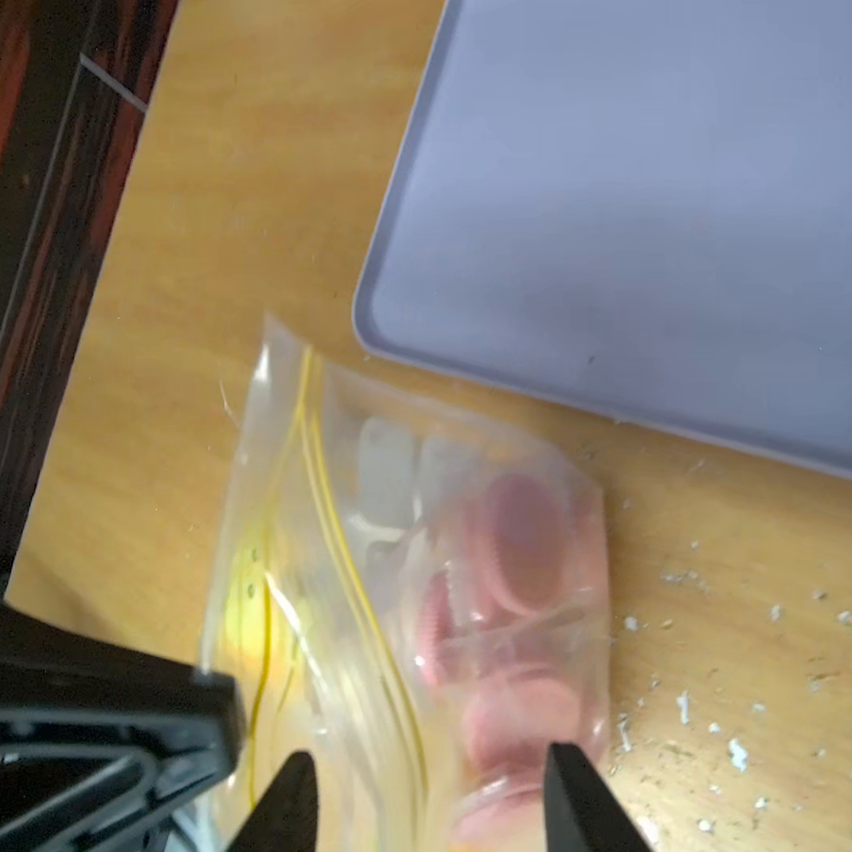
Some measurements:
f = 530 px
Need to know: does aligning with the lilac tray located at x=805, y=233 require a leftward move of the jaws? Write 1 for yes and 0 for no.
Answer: 0
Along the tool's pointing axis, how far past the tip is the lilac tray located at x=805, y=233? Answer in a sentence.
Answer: Measured along the approach axis, the fingertips are short of the lilac tray located at x=805, y=233 by 19 centimeters.
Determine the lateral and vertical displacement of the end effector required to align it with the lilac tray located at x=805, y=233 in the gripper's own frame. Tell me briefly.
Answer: Move the gripper 16 centimeters right and 7 centimeters up.
